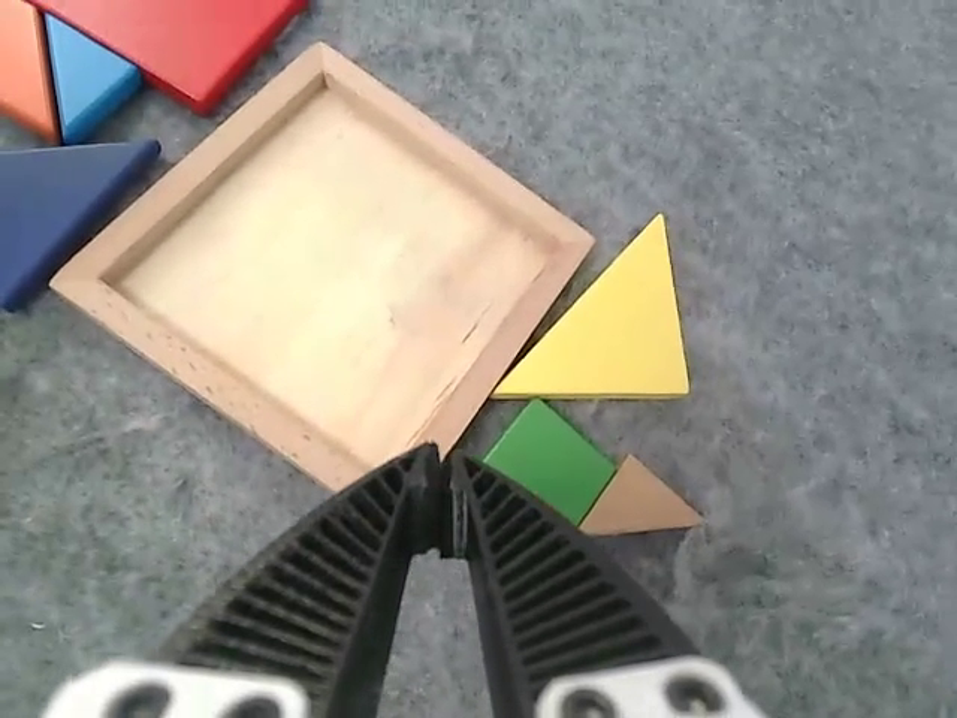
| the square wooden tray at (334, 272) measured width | 12.1 centimetres. |
